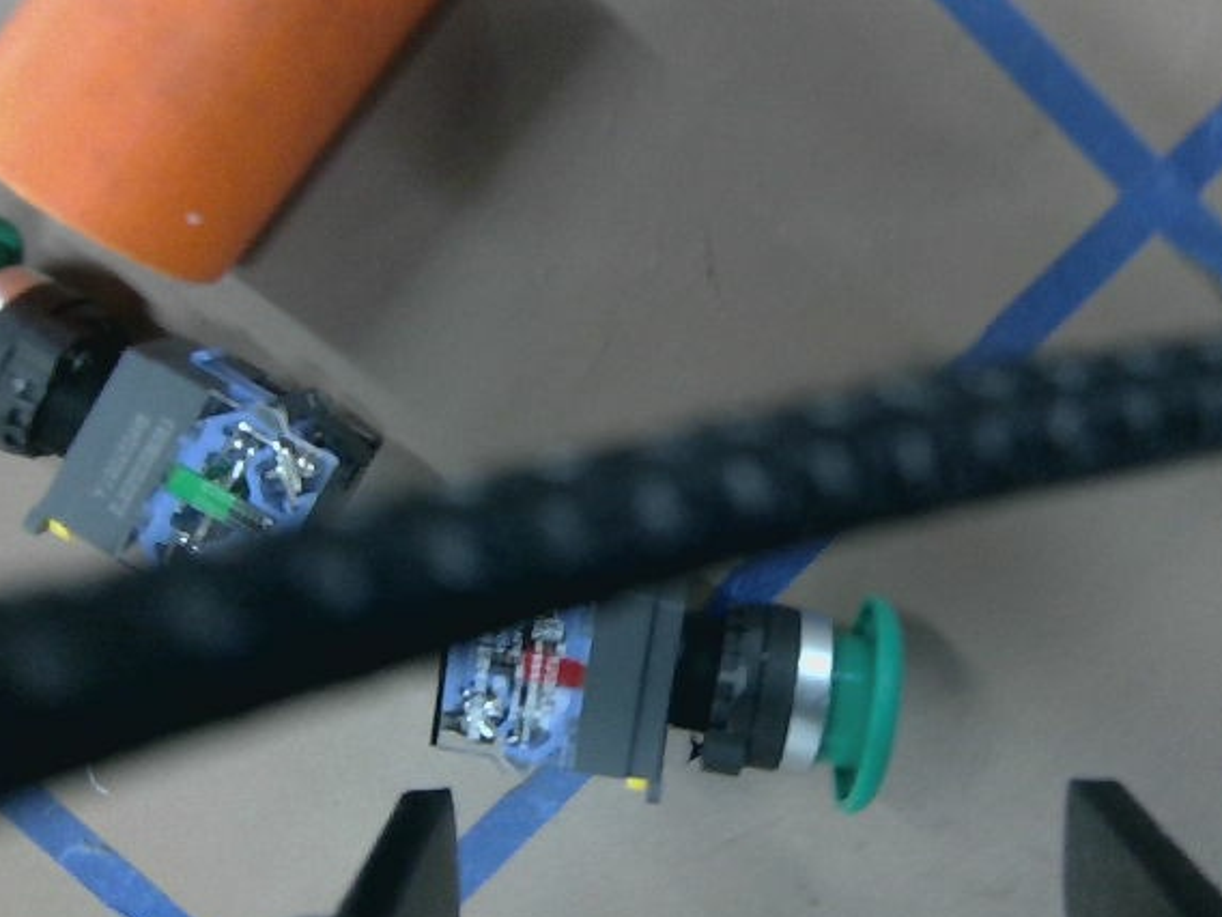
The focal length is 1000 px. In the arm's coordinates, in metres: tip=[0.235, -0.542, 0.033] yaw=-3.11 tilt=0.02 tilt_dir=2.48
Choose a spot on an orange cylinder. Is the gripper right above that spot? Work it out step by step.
Orange cylinder: pixel (175, 74)
Where the gripper would land: (745, 771)
Offset right in the picture ~ -0.083 m
Offset up in the picture ~ 0.115 m
Picture right, in the arm's axes = (cos(yaw), sin(yaw)) = (cos(-3.11), sin(-3.11)) = (-1.000, -0.032)
Picture up, in the arm's axes = (-sin(yaw), cos(yaw)) = (0.032, -1.000)
Move = offset right * picture right + offset up * picture up = -0.083 * (-1.000, -0.032) + 0.115 * (0.032, -1.000) = (0.087, -0.112) m
New position = tip + move = (0.235, -0.542) + (0.087, -0.112) = (0.322, -0.654) m
Distance to move = sqrt(0.087**2 + (-0.112)**2) = 0.142 m
Lined up (within 0.02 m)? 0.142 >= 0.02, so no
